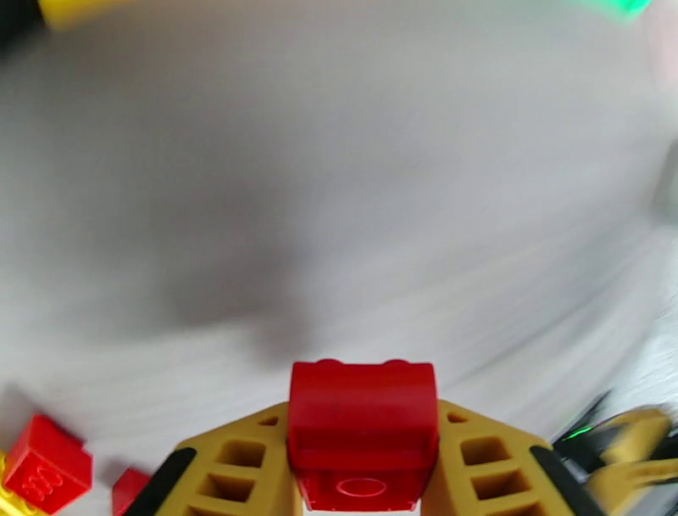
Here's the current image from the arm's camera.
Is the camera more than 0.09 metres away from the red lego at pixel column 362, row 424? Return a boolean. Don't guess: give 'absent' if it isn't shown.
False
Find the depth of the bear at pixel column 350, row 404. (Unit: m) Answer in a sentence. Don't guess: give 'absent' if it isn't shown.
absent
